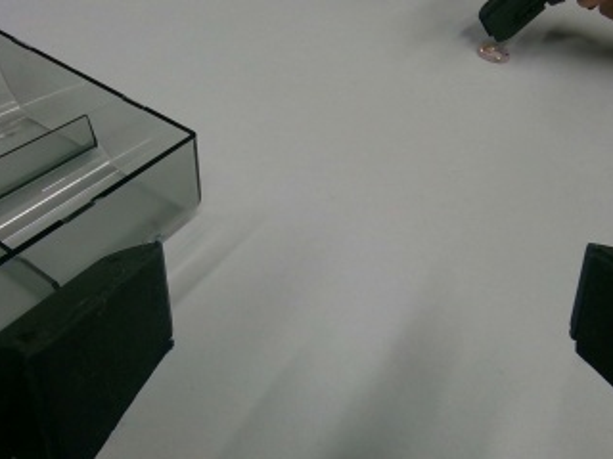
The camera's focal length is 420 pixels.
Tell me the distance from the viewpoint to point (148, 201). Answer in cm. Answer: 14.5
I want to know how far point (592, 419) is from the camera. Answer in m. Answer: 0.143
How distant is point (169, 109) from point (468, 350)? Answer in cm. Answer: 19.7
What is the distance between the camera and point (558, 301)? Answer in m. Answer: 0.176
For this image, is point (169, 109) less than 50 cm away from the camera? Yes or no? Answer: yes
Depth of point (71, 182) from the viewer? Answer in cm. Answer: 18.9
